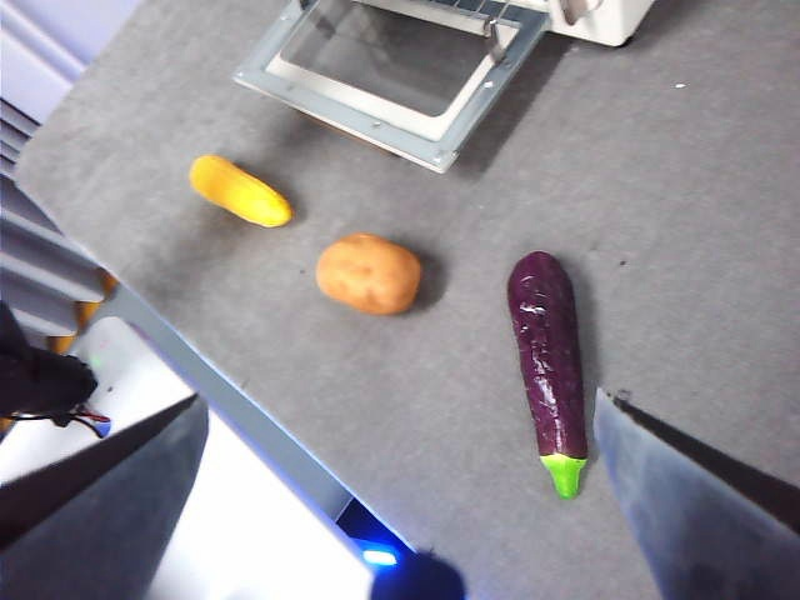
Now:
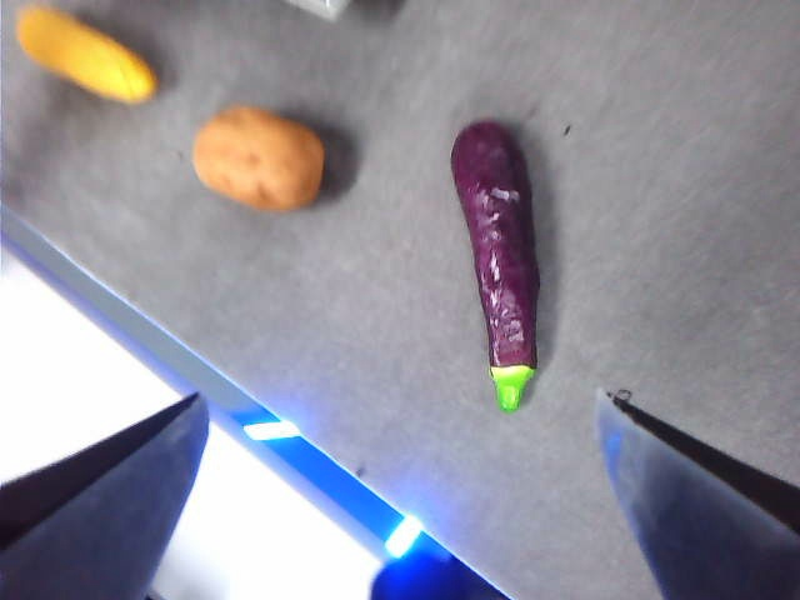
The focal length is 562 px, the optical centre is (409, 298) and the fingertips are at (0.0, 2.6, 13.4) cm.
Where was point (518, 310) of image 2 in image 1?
[573, 404]
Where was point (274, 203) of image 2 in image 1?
[378, 306]
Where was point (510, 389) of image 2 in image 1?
[566, 478]
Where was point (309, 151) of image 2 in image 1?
[410, 267]
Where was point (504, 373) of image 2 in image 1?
[554, 459]
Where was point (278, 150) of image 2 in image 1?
[386, 264]
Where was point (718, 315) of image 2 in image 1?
[758, 421]
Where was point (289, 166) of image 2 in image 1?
[394, 277]
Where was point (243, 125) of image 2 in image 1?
[361, 244]
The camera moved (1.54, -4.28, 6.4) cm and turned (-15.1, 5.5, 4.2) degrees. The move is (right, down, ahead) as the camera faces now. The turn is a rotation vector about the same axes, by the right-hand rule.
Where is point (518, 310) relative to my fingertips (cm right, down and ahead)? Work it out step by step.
In image 1: (573, 404)
Lens distortion: small
Without the rotation = (573, 404) rotated by (15.1, -5.5, -4.2) degrees = (516, 244)
Parallax in y = 244 - 310 = -66 px
Pixels from centre = 244 - 298 = -54 px
Depth = (focal length * move down - pixels from centre * move ahead) / parallax = (562 * (-4.28) - (-54) * 6.4) / (-66) = (-2405.36 - (-345.6)) / (-66) = -2059.76 / (-66) = 31.2 cm
Right of the camera = (x - centre x) * depth / focal length = (518 - 409) * 31.2 / 562 = 6.1 cm
Down from the camera = (y - centre y) * depth / focal length = (310 - 298) * 31.2 / 562 = 0.7 cm
Offset = (right, down, depth) - fingertips = (6.1, 0.7, 31.2) - (0.0, 2.6, 13.4) = (6.1, -1.9, 17.8) cm
Would the fingertips close on that exact spot? no
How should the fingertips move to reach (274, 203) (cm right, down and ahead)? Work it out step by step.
In image 1: (378, 306)
Lens distortion: small
Without the rotation = (378, 306) rotated by (15.1, -5.5, -4.2) degrees = (316, 159)
Parallax in y = 159 - 203 = -44 px
Pixels from centre = 159 - 298 = -139 px
Depth = (focal length * move down - pixels from centre * move ahead) / parallax = (562 * (-4.28) - (-139) * 6.4) / (-44) = (-2405.36 - (-889.6)) / (-44) = -1515.76 / (-44) = 34.4 cm
Right of the camera = (x - centre x) * depth / focal length = (274 - 409) * 34.4 / 562 = -8.3 cm
Down from the camera = (y - centre y) * depth / focal length = (203 - 298) * 34.4 / 562 = -5.8 cm
Offset = (right, down, depth) - fingertips = (-8.3, -5.8, 34.4) - (0.0, 2.6, 13.4) = (-8.3, -8.4, 21.0) cm
Would the fingertips close on that exact spot? no
